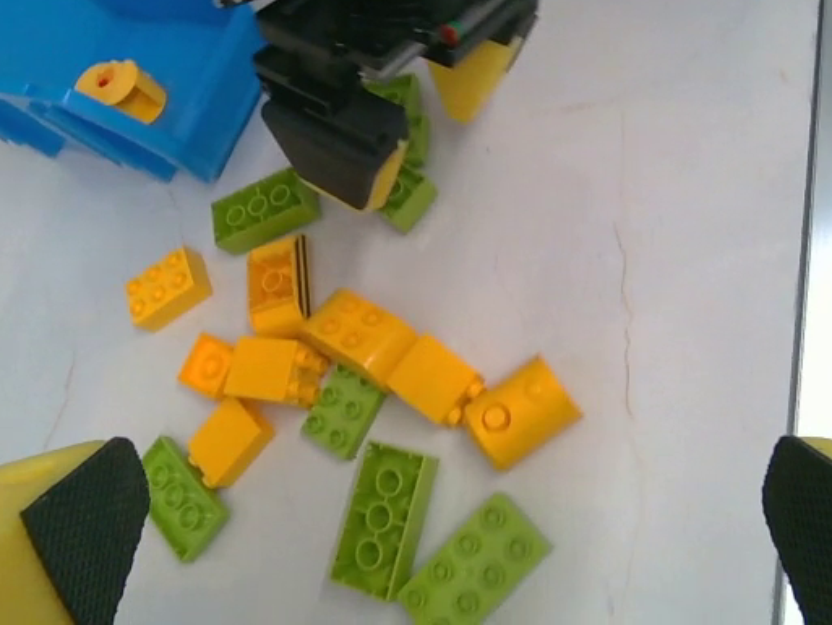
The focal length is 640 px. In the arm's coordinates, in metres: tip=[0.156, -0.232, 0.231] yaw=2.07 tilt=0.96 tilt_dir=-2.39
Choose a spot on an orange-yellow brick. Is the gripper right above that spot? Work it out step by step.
Orange-yellow brick: at (172, 284)
Spot straight below the gripper: (621, 524)
Error right in the picture ≈ -0.248 m
Error up in the picture ≈ 0.139 m
Picture right, in the arm's axes = (cos(yaw), sin(yaw)) = (cos(2.07), sin(2.07)) = (-0.479, 0.878)
Picture up, in the arm's axes = (-sin(yaw), cos(yaw)) = (-0.878, -0.479)
Move = error right · picture right + error up · picture up = -0.248 · (-0.479, 0.878) + 0.139 · (-0.878, -0.479) = (-0.003, -0.284) m
New position = tip + move = (0.156, -0.232) + (-0.003, -0.284) = (0.153, -0.516) m
Distance to move = √((-0.003)² + (-0.284)²) = 0.284 m
Lined up (within 0.02 m)? 0.284 ≥ 0.02, so no
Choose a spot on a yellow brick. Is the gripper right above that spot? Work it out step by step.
Yellow brick: at (352, 331)
Spot straight below the gripper: (621, 524)
Error right in the picture ≈ -0.118 m
Error up in the picture ≈ 0.091 m
Picture right, in the arm's axes = (cos(yaw), sin(yaw)) = (cos(2.07), sin(2.07)) = (-0.479, 0.878)
Picture up, in the arm's axes = (-sin(yaw), cos(yaw)) = (-0.878, -0.479)
Move = error right · picture right + error up · picture up = -0.118 · (-0.479, 0.878) + 0.091 · (-0.878, -0.479) = (-0.023, -0.147) m
New position = tip + move = (0.156, -0.232) + (-0.023, -0.147) = (0.133, -0.379) m
Distance to move = √((-0.023)² + (-0.147)²) = 0.149 m
Lined up (within 0.02 m)? 0.149 ≥ 0.02, so no
